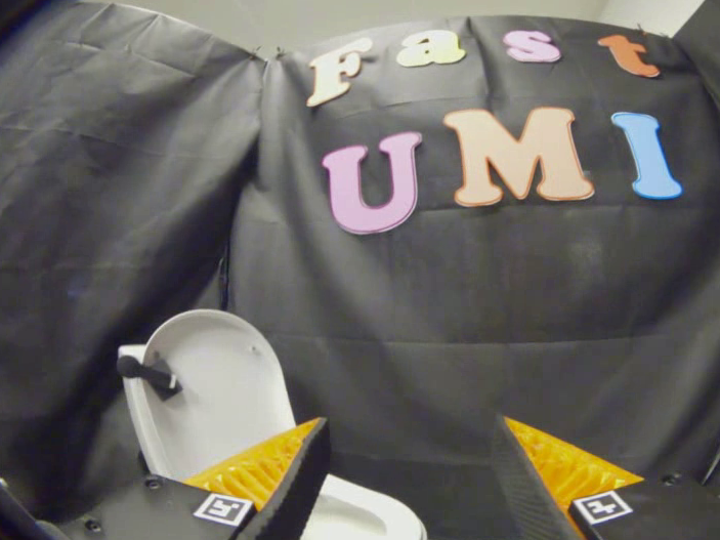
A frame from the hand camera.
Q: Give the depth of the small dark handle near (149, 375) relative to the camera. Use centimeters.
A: 46.5 cm
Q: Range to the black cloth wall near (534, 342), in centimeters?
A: 67.0 cm
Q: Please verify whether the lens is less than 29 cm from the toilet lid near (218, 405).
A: No
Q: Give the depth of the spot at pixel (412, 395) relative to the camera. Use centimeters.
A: 77.3 cm
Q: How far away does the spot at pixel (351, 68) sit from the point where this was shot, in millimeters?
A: 900 mm
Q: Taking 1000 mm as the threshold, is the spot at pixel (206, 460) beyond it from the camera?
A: No
